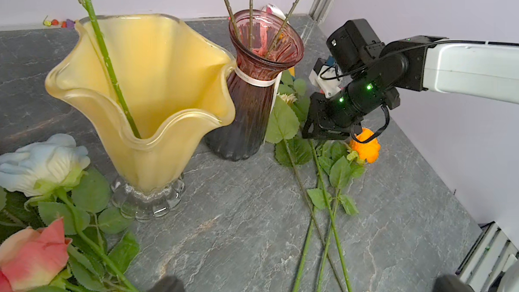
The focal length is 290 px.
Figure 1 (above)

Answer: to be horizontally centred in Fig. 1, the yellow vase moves right.
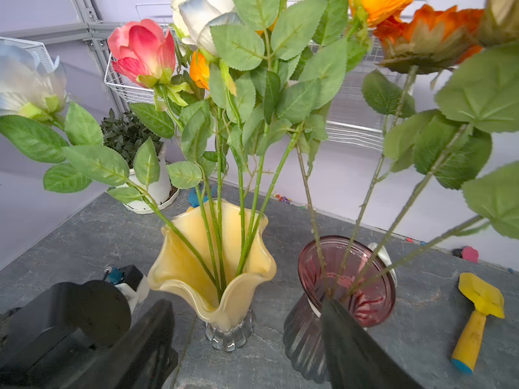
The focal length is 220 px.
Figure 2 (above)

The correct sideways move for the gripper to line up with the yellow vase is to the left.
